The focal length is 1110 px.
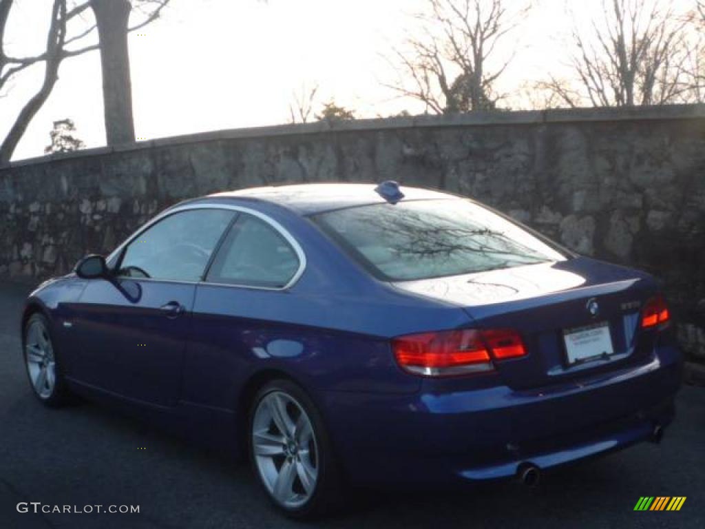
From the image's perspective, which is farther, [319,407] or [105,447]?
[105,447]

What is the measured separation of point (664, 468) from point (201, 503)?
2.29m

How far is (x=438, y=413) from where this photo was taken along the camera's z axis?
4195 millimetres

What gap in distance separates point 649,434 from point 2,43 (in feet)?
84.0

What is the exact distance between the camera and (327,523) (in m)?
4.82

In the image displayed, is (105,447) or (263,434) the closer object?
(263,434)

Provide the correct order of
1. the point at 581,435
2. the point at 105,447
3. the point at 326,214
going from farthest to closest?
the point at 105,447
the point at 326,214
the point at 581,435

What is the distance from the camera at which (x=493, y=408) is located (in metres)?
4.22

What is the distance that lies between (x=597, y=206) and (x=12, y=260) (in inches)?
438

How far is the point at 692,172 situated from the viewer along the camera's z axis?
8.09m

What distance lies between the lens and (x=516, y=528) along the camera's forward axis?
467cm

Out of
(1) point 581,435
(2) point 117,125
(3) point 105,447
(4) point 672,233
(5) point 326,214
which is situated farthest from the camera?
(2) point 117,125

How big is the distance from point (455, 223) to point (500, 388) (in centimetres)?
138

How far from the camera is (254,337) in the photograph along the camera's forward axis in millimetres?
4996

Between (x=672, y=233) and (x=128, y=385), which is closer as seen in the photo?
(x=128, y=385)

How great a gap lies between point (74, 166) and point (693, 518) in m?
12.2

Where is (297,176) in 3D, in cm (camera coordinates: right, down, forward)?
(-59, -93, 1173)

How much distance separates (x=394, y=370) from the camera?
432cm

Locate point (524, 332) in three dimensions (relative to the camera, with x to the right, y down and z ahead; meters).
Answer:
(0.68, 0.27, 4.36)

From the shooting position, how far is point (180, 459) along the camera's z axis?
6.00 m

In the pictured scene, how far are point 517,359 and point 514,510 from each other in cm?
91

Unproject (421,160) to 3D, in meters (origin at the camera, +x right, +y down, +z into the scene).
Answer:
(0.64, -0.96, 10.22)

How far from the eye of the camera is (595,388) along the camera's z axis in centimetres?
451
